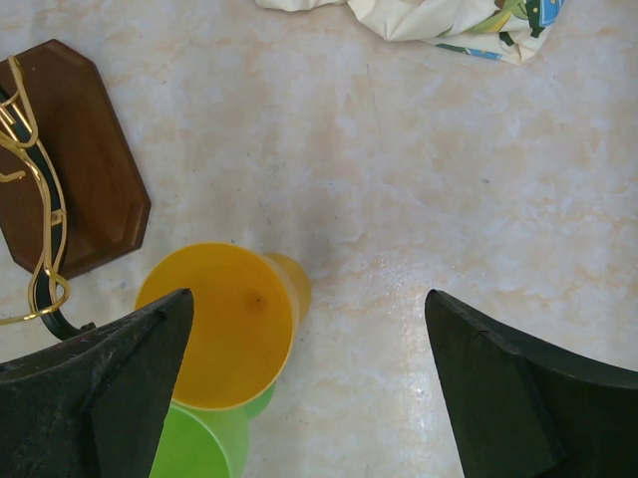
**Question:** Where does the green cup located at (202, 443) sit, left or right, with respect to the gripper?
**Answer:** The answer is left.

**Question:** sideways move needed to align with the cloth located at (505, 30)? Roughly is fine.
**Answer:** About 17 cm to the right.

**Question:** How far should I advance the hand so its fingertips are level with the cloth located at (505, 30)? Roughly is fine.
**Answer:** Roughly 27 cm ahead of the tips.

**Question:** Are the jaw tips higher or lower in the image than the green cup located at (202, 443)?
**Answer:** In the image, the jaw tips appear higher than the green cup located at (202, 443).

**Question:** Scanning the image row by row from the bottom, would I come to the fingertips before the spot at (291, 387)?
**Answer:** No.

